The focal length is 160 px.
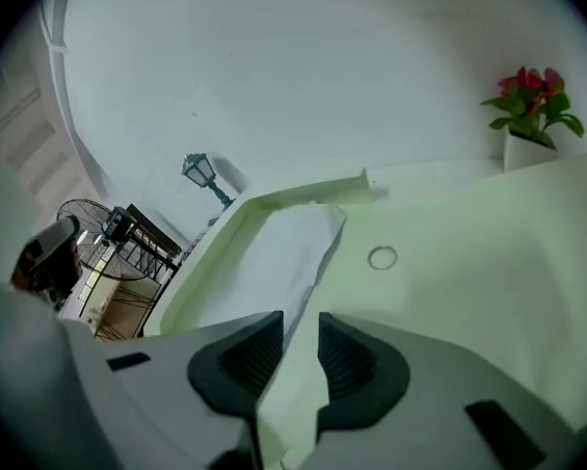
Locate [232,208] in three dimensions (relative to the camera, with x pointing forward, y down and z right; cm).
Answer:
(27.0, -4.7, -10.9)

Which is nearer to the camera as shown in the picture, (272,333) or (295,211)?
(272,333)

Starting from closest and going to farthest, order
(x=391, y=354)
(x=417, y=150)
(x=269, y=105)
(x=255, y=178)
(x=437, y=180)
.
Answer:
(x=391, y=354), (x=437, y=180), (x=417, y=150), (x=269, y=105), (x=255, y=178)

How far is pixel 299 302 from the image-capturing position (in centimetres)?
15.0

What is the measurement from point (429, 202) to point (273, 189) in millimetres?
210

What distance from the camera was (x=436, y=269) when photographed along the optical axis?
10.6 centimetres

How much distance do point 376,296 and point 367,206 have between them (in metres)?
0.120

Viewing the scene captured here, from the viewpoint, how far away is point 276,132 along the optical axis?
0.859 feet

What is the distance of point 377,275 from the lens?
0.134m

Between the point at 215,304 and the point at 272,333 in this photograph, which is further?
the point at 215,304

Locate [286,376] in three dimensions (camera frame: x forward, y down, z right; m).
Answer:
(0.109, 0.124, -0.008)

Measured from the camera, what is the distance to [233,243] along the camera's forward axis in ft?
0.806

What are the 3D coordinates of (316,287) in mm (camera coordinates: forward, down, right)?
(157, 55, 23)

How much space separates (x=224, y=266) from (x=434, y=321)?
0.255 meters

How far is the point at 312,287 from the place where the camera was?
0.515ft

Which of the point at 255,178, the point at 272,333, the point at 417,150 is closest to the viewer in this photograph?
the point at 272,333

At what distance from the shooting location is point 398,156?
0.679 feet

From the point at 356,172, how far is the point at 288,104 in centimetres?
16.8

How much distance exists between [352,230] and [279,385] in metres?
0.178

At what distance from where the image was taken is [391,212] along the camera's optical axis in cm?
17.0

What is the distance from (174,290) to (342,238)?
242mm

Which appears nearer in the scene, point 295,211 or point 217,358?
point 217,358

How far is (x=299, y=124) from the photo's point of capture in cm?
23.5
